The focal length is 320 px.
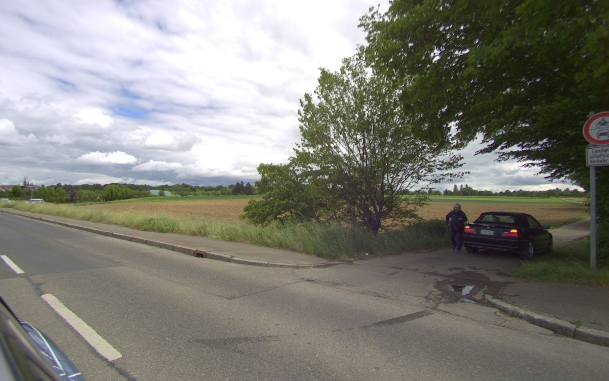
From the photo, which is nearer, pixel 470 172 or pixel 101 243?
pixel 101 243

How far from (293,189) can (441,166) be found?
6742 mm

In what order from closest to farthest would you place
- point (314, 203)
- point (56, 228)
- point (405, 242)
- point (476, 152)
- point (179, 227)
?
point (476, 152), point (405, 242), point (179, 227), point (314, 203), point (56, 228)

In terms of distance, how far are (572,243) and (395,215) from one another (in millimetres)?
8003

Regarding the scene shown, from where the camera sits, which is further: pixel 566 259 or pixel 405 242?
pixel 405 242

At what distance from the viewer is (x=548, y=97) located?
8.21 metres

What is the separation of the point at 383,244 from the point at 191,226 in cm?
773

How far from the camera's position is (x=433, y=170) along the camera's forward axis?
16.6 metres

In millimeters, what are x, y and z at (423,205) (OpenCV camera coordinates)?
(5972, 735, 15284)

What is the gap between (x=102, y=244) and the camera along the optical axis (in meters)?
11.0

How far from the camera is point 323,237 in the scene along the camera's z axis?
9.38m

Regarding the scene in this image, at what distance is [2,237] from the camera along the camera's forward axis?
41.1ft

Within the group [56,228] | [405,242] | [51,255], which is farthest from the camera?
[56,228]

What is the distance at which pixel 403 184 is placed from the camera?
46.3 ft

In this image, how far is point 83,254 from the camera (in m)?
8.87

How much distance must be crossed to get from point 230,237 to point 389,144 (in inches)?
321

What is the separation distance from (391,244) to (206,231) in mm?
6894

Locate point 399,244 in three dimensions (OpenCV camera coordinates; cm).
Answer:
(341, 182, 1083)

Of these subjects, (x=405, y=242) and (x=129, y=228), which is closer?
(x=405, y=242)

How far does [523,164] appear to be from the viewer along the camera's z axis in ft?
32.5

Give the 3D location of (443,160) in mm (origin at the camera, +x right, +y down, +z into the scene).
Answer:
(6792, -1334, 14954)

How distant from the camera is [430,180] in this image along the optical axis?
14705 millimetres

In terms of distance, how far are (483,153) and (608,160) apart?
2.93 metres
